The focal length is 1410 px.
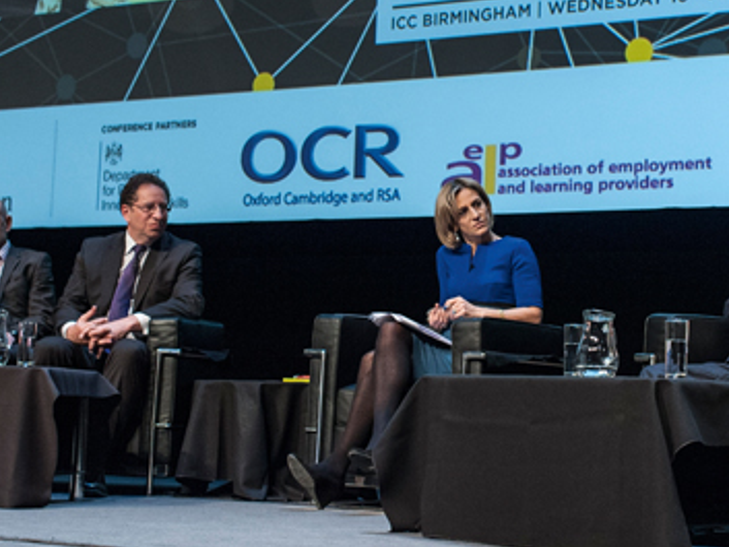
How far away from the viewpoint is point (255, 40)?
5435mm

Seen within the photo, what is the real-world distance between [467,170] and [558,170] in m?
0.34

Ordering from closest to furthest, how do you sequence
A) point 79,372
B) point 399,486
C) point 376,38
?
point 399,486 → point 79,372 → point 376,38

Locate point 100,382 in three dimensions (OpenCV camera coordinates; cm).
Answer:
(-81, 33, 435)

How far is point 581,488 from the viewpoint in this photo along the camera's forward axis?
3033 mm

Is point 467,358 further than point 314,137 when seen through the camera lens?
No

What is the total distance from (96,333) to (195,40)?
1.40 m

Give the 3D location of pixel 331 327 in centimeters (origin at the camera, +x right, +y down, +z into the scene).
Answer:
(-11, 17, 455)

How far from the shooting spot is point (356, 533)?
11.5 ft

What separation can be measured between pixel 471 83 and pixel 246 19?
1036 millimetres

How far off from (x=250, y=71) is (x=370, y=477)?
1.89m

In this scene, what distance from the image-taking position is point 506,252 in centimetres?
457

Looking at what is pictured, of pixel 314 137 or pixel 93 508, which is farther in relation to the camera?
pixel 314 137

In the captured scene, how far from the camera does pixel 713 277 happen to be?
15.7 feet

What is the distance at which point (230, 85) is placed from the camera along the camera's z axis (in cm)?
547

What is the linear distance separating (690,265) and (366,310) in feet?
4.43

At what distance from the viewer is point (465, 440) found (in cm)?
332

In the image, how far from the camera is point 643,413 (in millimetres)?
2899

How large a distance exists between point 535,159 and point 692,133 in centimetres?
56

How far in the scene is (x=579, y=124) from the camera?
4.76 m

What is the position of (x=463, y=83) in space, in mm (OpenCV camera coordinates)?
(352, -674, 4970)

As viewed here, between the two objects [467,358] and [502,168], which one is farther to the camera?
[502,168]

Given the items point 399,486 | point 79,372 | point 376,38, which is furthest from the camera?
point 376,38
